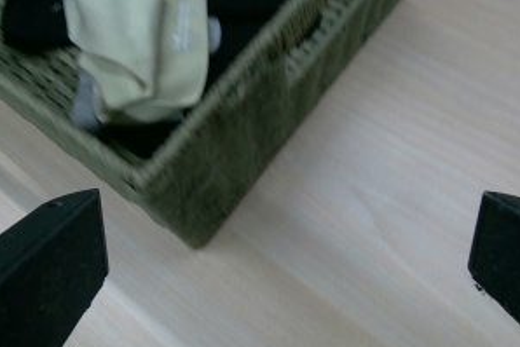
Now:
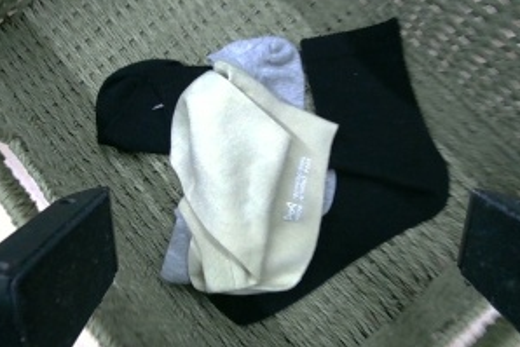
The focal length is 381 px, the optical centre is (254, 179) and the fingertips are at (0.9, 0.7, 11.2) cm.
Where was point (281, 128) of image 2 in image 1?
out of view
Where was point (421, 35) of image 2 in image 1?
out of view
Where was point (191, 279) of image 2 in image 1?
[97, 117]
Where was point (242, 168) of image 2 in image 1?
[120, 1]
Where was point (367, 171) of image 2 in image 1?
[241, 8]
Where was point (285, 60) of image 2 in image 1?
out of view
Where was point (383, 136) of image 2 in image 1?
out of view
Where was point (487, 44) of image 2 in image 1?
out of view
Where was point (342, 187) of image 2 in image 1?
[226, 32]
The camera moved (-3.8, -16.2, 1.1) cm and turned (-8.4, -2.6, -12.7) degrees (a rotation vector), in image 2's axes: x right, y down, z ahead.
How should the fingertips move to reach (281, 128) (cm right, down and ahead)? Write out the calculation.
In image 1: out of view, so can't triangulate
Depth ≈ 23.3 cm
Right of the camera = (x − centre x) × depth / focal length = (281 − 254) × 23.3 / 381 = 1.7 cm
Down from the camera = (y − centre y) × depth / focal length = (128 − 179) × 23.3 / 381 = -3.1 cm
Offset = (right, down, depth) − fingertips = (1.7, -3.1, 23.3) − (0.9, 0.7, 11.2) = (0.8, -3.8, 12.1) cm
Would closing now pinch that exact spot? no
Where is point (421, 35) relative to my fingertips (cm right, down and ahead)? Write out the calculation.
In image 1: out of view, so can't triangulate
Depth ≈ 26.5 cm
Right of the camera = (x − centre x) × depth / focal length = (421 − 254) × 26.5 / 381 = 11.6 cm
Down from the camera = (y − centre y) × depth / focal length = (35 − 179) × 26.5 / 381 = -10.0 cm
Offset = (right, down, depth) − fingertips = (11.6, -10.0, 26.5) − (0.9, 0.7, 11.2) = (10.7, -10.7, 15.3) cm
Would closing now pinch that exact spot? no
